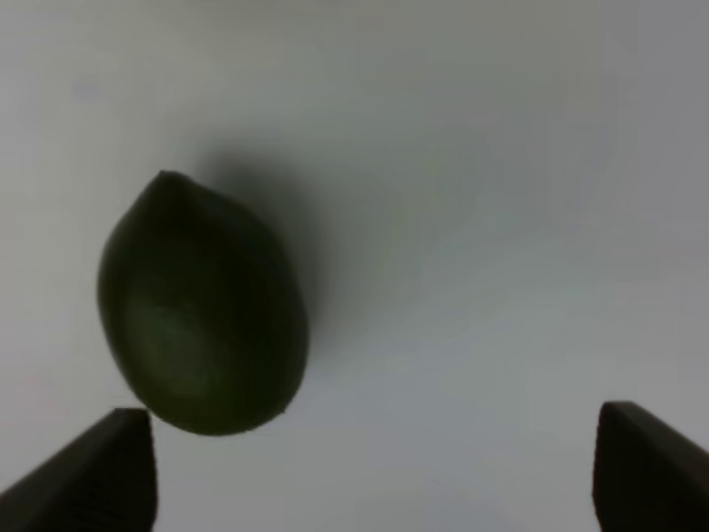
Judge whether point (27,122) lies more than 50 centimetres away from the camera. Answer yes or no. -> no
Where along the depth axis is point (442,396), counting from the camera? A rough figure will do. -> about 25 centimetres
Report the point-to-point distance between point (27,122) and point (90,232). A rough figure will do. -> about 4 centimetres
Estimate the distance between the camera and point (106,29). A rough figure will do. -> about 21 centimetres
